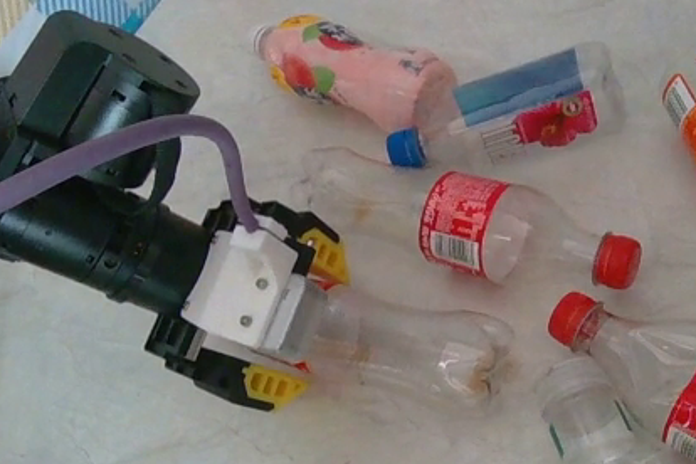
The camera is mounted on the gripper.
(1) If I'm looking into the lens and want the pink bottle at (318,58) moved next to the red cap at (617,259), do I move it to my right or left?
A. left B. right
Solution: A.
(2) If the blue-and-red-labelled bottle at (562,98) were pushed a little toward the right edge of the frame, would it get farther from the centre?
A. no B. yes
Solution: B.
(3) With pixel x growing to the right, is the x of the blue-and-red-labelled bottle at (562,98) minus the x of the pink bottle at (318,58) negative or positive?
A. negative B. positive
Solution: B.
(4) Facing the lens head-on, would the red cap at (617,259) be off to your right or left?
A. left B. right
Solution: A.
